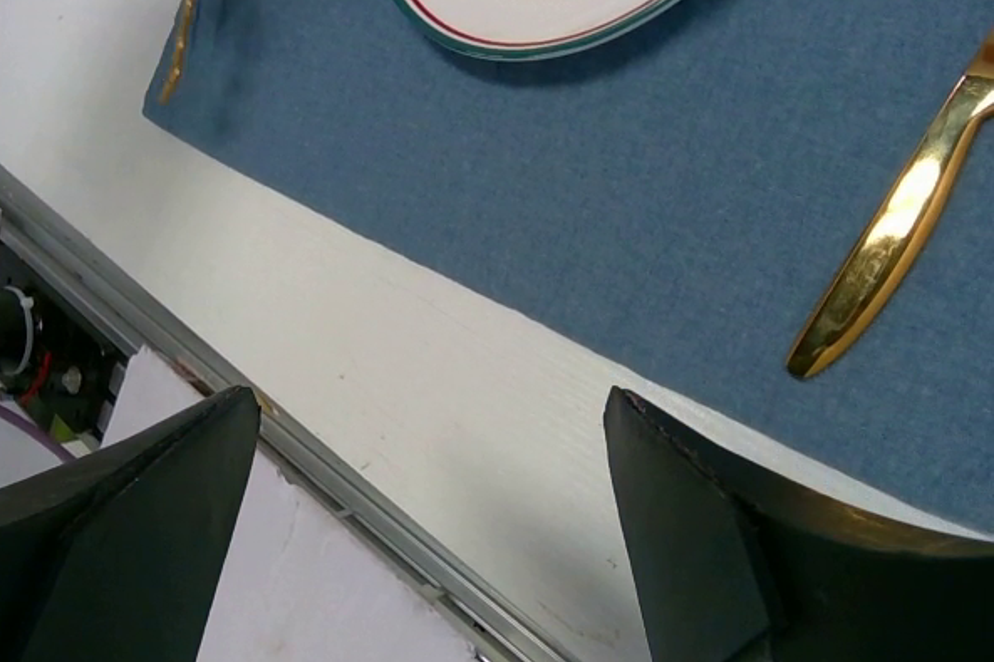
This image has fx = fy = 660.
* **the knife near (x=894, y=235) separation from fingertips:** 16.3 cm
